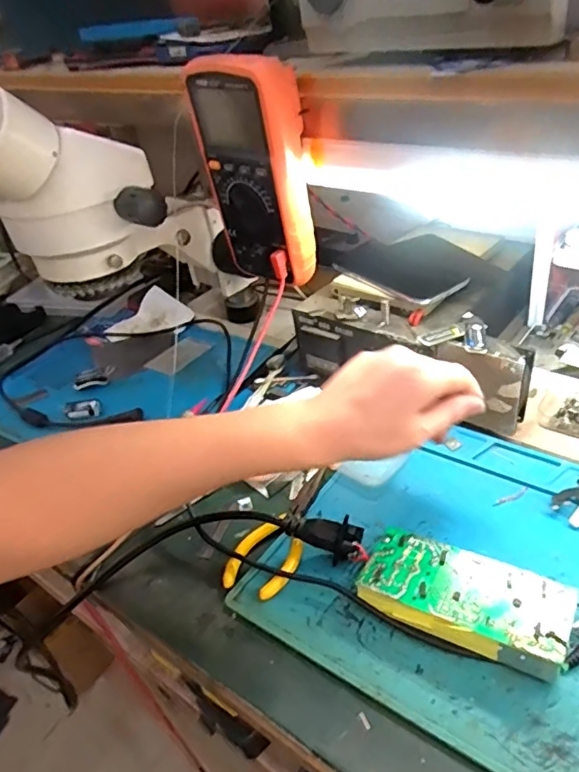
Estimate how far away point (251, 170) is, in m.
0.440
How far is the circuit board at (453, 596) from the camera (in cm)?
36.2
